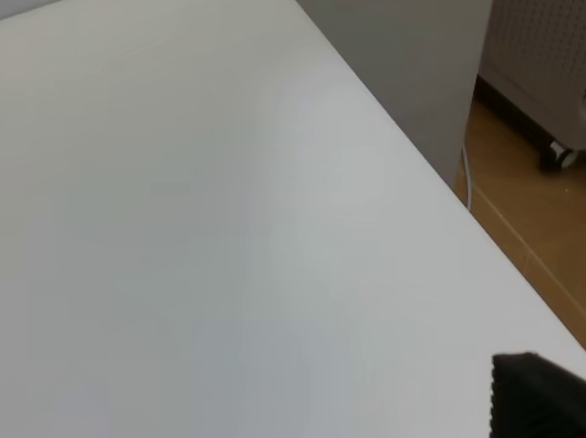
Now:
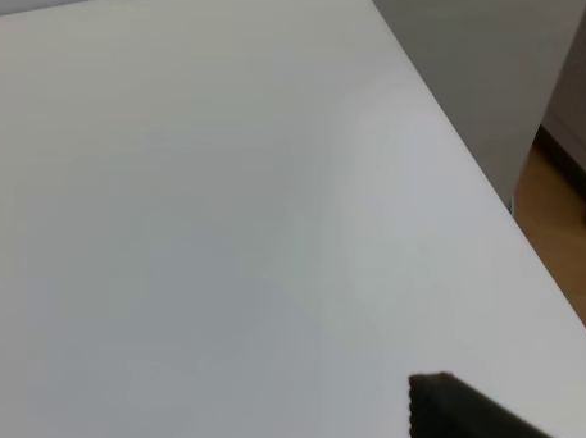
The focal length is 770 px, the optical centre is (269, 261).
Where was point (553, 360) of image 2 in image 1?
[492, 316]
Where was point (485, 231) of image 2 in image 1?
[413, 197]
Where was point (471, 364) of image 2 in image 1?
[412, 332]
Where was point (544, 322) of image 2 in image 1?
[479, 280]
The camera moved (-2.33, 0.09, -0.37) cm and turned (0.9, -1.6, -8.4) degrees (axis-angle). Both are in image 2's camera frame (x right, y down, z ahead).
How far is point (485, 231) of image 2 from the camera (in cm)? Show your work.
In image 1: (413, 197)
Lens distortion: small
Without the rotation = (413, 197) rotated by (-0.9, 1.6, 8.4) degrees = (442, 232)
Disparity in x = 442 - 485 = -43 px
Pixels from centre = 442 - 269 = 173 px
Depth = (focal length * move right - pixels from centre * move ahead) / disparity = (770 * (-2.33) - 173 * (-0.37)) / (-43) = (-1794.1 - (-64.01)) / (-43) = -1730.09 / (-43) = 40.2 cm
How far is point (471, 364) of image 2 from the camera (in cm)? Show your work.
In image 1: (412, 332)
Lens distortion: small
Without the rotation = (412, 332) rotated by (-0.9, 1.6, 8.4) degrees = (422, 366)
Disparity in x = 422 - 471 = -49 px
Pixels from centre = 422 - 269 = 153 px
Depth = (focal length * move right - pixels from centre * move ahead) / disparity = (770 * (-2.33) - 153 * (-0.37)) / (-49) = (-1794.1 - (-56.61)) / (-49) = -1737.49 / (-49) = 35.5 cm
